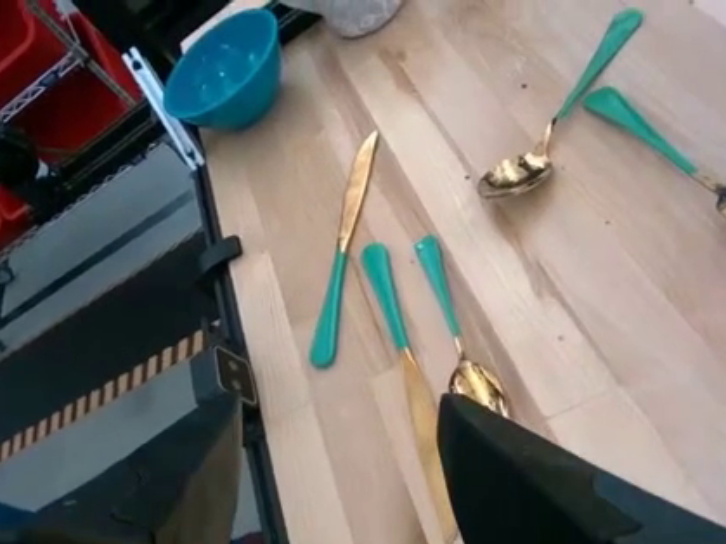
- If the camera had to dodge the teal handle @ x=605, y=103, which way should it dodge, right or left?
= left
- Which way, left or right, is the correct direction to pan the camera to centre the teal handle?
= right
